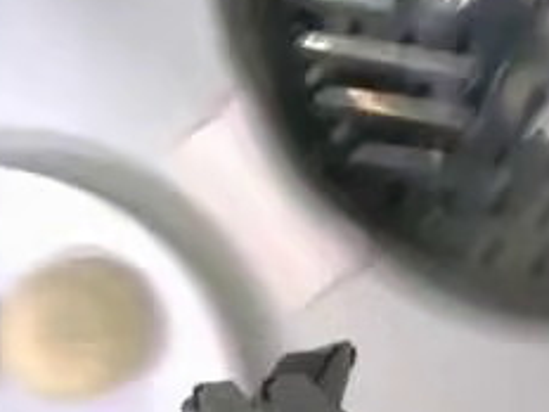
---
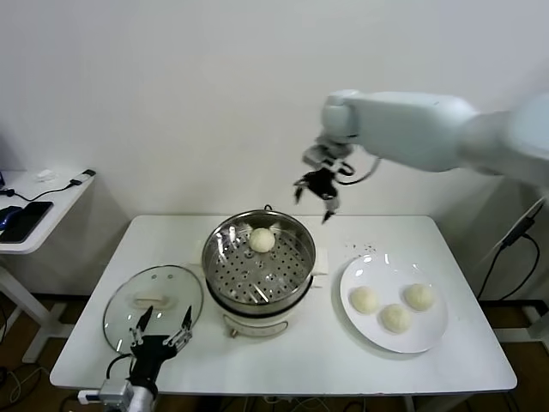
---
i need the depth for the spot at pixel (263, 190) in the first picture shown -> 504 mm.
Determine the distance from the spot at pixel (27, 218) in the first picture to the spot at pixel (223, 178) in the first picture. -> 113 mm.
